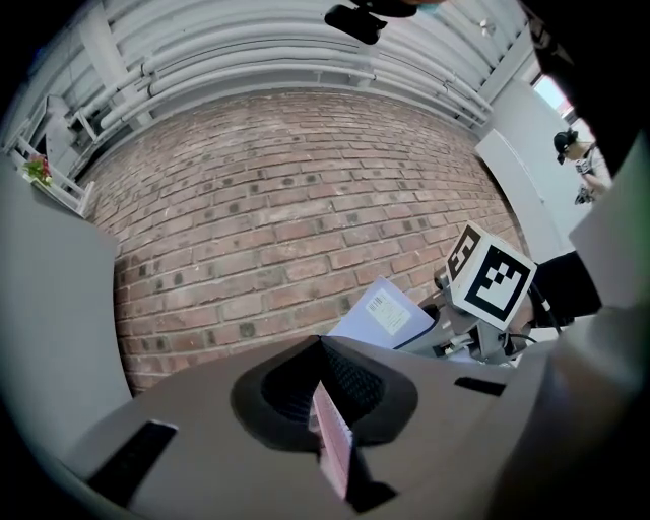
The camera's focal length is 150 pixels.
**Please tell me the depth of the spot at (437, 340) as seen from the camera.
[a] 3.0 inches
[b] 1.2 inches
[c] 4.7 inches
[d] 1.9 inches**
[c] 4.7 inches

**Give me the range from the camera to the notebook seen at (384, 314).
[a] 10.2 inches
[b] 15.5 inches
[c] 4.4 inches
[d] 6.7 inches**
[d] 6.7 inches

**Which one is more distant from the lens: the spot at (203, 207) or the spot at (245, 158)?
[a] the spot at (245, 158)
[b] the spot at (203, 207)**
[a] the spot at (245, 158)

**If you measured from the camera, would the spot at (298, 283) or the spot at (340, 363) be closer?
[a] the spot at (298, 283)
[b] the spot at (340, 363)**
[b] the spot at (340, 363)

